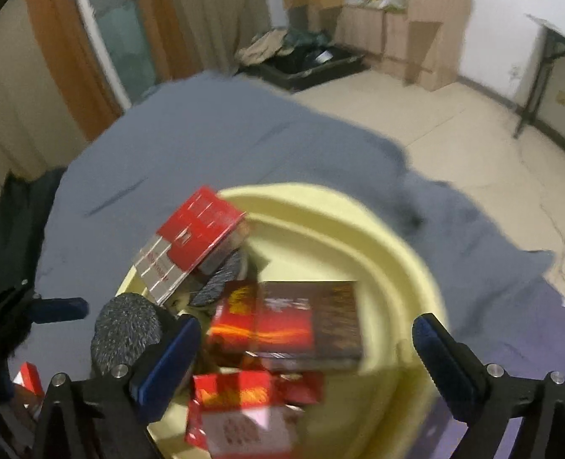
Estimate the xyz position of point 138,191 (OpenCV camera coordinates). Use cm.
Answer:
(-25.9, -6.8, 41.1)

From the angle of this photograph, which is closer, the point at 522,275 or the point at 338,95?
the point at 522,275

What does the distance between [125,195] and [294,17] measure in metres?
2.16

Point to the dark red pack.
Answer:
[290,320]

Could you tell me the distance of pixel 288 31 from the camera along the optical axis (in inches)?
62.76

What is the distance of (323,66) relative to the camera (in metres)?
1.46

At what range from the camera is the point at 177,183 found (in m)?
0.40

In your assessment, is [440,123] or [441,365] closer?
[441,365]

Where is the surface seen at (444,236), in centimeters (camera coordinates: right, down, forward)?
(17.7, 0.7, 24.6)

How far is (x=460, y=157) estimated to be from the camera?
0.92 meters

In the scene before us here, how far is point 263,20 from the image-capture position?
5.356 feet

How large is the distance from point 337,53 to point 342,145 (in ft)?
5.61

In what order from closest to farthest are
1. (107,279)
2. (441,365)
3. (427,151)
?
(441,365) < (107,279) < (427,151)

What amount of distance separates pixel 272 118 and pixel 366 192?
0.25m

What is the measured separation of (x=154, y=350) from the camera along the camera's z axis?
0.08m

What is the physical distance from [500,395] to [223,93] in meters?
0.63

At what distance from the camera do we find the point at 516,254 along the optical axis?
213 millimetres

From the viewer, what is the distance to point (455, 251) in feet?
0.77
